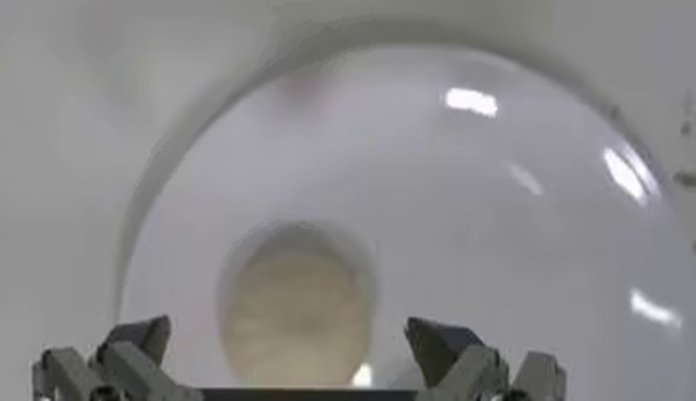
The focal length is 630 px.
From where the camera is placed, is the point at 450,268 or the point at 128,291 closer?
the point at 128,291

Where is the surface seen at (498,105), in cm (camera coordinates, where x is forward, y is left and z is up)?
(36.2, -8.2, 5.3)

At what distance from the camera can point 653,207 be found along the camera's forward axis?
0.369m

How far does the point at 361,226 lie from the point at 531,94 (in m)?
0.119

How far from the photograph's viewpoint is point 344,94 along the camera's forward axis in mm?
347

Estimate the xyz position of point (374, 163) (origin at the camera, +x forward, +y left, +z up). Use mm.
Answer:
(359, -14, 21)

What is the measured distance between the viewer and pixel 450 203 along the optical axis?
14.46 inches

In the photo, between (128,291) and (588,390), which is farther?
(588,390)

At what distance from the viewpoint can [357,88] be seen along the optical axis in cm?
34.8

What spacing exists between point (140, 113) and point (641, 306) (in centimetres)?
30.2

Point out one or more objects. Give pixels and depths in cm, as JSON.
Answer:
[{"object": "baozi", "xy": [298, 300], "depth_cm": 35.0}]

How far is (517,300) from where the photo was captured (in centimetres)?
37.4

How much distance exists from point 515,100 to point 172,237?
204 mm

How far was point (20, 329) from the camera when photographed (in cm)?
33.1

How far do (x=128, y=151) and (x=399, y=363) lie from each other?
195 millimetres

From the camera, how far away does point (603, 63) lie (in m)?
0.389

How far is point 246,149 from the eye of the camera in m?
0.337
